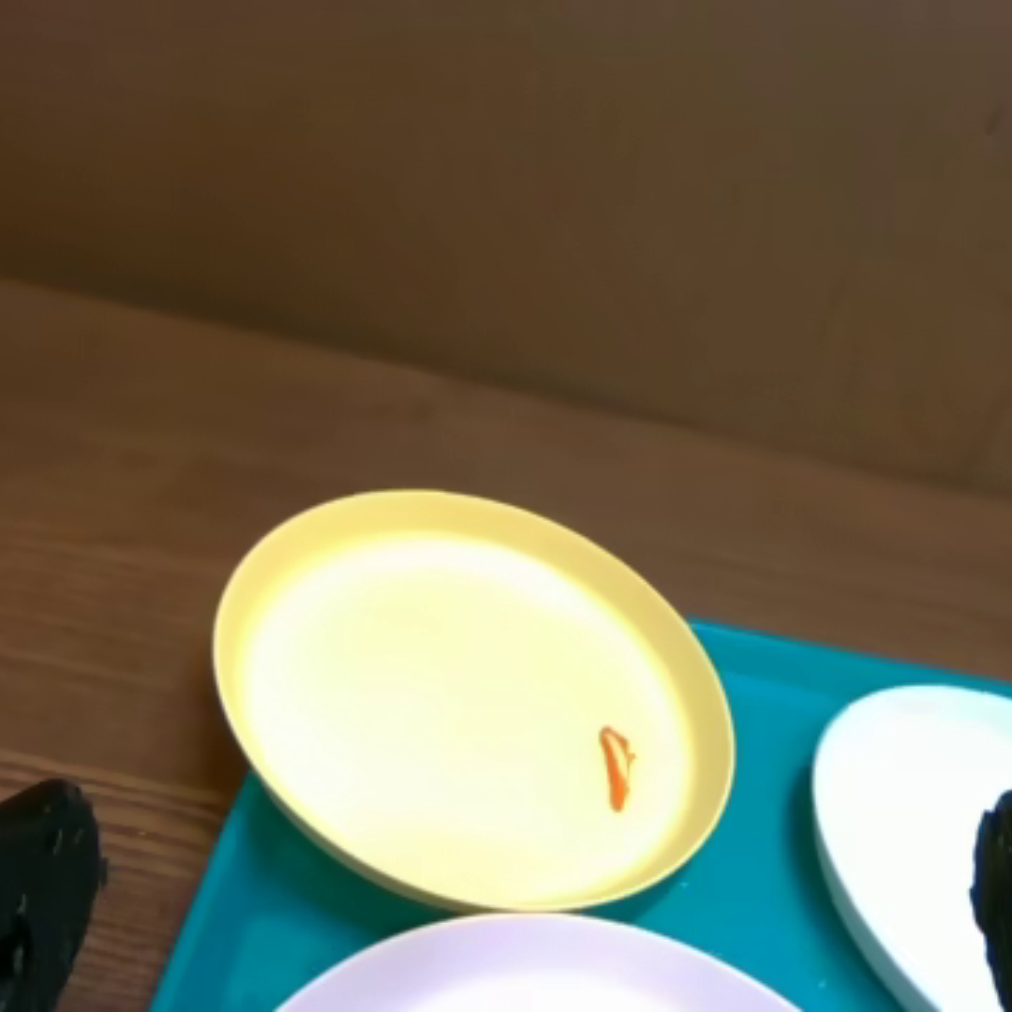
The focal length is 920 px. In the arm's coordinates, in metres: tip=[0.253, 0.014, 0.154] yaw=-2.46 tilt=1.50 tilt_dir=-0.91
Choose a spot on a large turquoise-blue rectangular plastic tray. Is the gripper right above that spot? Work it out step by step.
Large turquoise-blue rectangular plastic tray: pixel (288, 912)
Spot straight below the gripper: below the picture
Offset right in the picture ~ -0.033 m
Offset up in the picture ~ 0.100 m
Picture right, in the arm's axes = (cos(yaw), sin(yaw)) = (cos(-2.46), sin(-2.46)) = (-0.777, -0.630)
Picture up, in the arm's axes = (-sin(yaw), cos(yaw)) = (0.630, -0.777)
Move = offset right * picture right + offset up * picture up = -0.033 * (-0.777, -0.630) + 0.100 * (0.630, -0.777) = (0.089, -0.057) m
Target = tip + move = (0.253, 0.014) + (0.089, -0.057) = (0.342, -0.043) m
Length of the move = sqrt(0.089**2 + (-0.057)**2) = 0.106 m
Lined up (within 0.02 m)? 0.106 >= 0.02, so no
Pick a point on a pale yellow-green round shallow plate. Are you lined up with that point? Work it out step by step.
Pale yellow-green round shallow plate: pixel (473, 701)
Spot straight below the gripper: below the picture
Offset right in the picture ~ 0.012 m
Offset up in the picture ~ 0.188 m
Picture right, in the arm's axes = (cos(yaw), sin(yaw)) = (cos(-2.46), sin(-2.46)) = (-0.777, -0.630)
Picture up, in the arm's axes = (-sin(yaw), cos(yaw)) = (0.630, -0.777)
Move = offset right * picture right + offset up * picture up = 0.012 * (-0.777, -0.630) + 0.188 * (0.630, -0.777) = (0.109, -0.154) m
Target = tip + move = (0.253, 0.014) + (0.109, -0.154) = (0.362, -0.140) m
Length of the move = sqrt(0.109**2 + (-0.154)**2) = 0.189 m
Lined up (within 0.02 m)? 0.189 >= 0.02, so no
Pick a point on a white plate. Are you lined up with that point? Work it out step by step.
White plate: pixel (931, 746)
Spot straight below the gripper: below the picture
Offset right in the picture ~ 0.195 m
Offset up in the picture ~ 0.200 m
Picture right, in the arm's axes = (cos(yaw), sin(yaw)) = (cos(-2.46), sin(-2.46)) = (-0.777, -0.630)
Picture up, in the arm's axes = (-sin(yaw), cos(yaw)) = (0.630, -0.777)
Move = offset right * picture right + offset up * picture up = 0.195 * (-0.777, -0.630) + 0.200 * (0.630, -0.777) = (-0.026, -0.278) m
Target = tip + move = (0.253, 0.014) + (-0.026, -0.278) = (0.227, -0.264) m
Length of the move = sqrt((-0.026)**2 + (-0.278)**2) = 0.279 m
Lined up (within 0.02 m)? 0.279 >= 0.02, so no
